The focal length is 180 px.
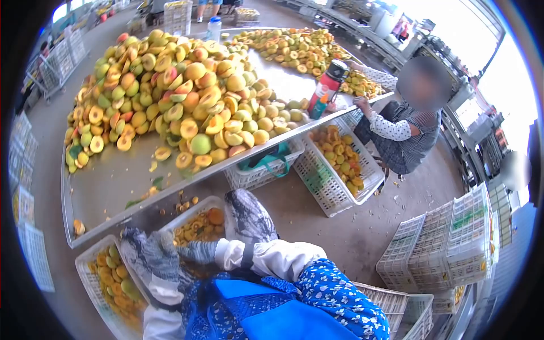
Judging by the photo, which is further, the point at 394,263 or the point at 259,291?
the point at 394,263

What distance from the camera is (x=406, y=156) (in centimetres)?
86.6

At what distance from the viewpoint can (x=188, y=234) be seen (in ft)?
1.883

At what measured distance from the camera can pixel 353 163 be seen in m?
1.042

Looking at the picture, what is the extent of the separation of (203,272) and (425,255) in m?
1.084

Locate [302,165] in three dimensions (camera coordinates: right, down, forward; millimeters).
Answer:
(167, 12, 1060)

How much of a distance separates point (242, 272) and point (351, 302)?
28.0 cm

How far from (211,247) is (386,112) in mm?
1575

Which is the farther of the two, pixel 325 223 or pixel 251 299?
pixel 325 223

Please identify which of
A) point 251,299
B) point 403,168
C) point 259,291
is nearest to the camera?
point 251,299

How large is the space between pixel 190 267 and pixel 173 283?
34.3 centimetres

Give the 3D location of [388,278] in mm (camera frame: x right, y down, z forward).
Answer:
(747, 758, 770)

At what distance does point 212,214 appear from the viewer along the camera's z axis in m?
0.635

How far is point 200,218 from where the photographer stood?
62.7 centimetres

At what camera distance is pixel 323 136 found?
1031 millimetres

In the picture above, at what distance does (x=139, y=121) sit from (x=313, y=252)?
725mm

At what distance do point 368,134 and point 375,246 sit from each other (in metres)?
0.773

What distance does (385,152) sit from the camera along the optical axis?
96.7 cm

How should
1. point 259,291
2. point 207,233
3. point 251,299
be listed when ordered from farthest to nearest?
point 207,233 → point 259,291 → point 251,299

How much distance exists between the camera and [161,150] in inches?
19.51

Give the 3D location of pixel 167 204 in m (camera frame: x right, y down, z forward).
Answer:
(-0.612, 0.237, 0.835)

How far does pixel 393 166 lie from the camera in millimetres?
956
